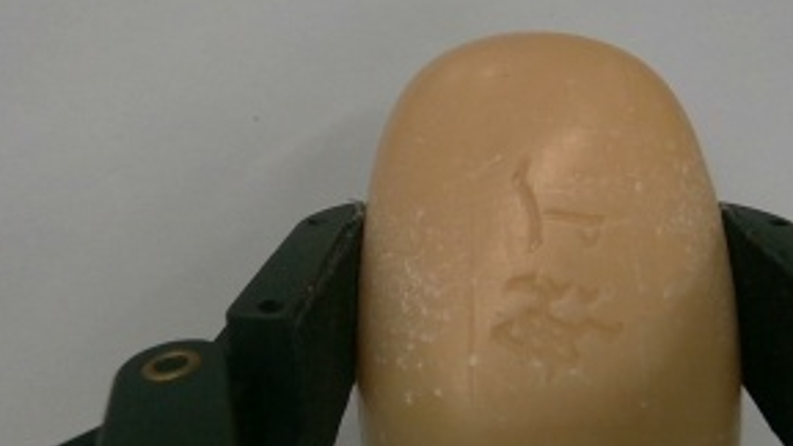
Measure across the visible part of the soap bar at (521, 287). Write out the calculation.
Actual size ≈ 5.2 cm
Endpoints: (362, 287), (731, 287)
Size in pixels = 731 - 362 = 369 px
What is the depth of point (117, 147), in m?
0.15
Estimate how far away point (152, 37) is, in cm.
17.1
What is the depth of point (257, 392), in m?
0.07
